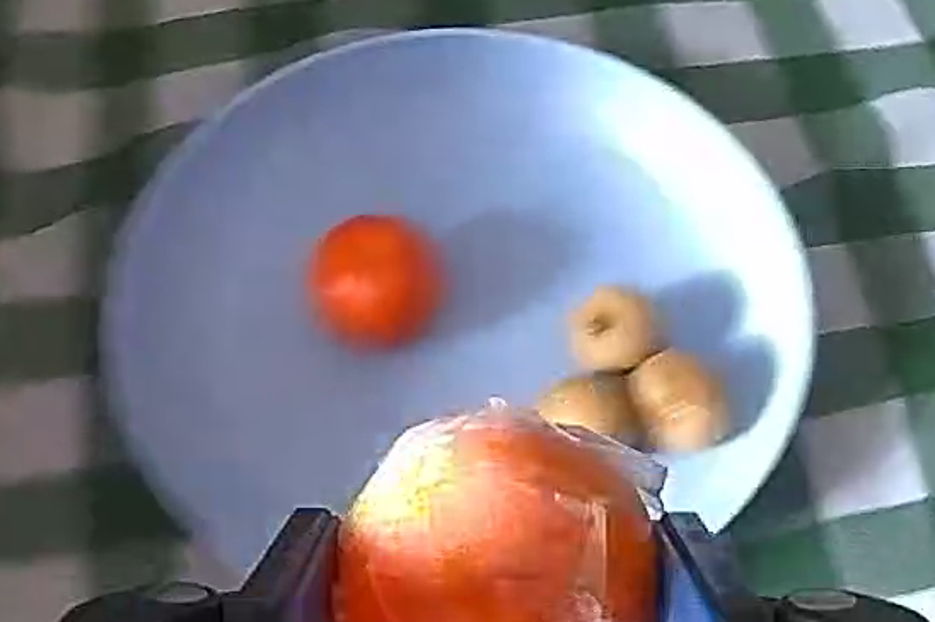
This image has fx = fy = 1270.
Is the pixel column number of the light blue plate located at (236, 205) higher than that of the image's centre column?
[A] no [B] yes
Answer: A
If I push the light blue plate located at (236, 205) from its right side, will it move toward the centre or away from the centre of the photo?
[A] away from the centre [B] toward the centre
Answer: A
